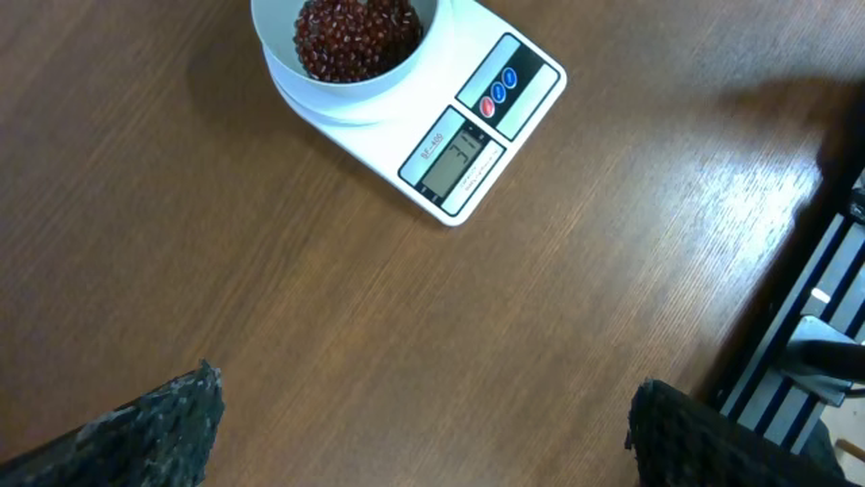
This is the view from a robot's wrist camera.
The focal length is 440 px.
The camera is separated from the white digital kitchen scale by 13 in.
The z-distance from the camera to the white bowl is 12 in.
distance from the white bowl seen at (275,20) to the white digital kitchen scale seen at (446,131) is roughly 6 in
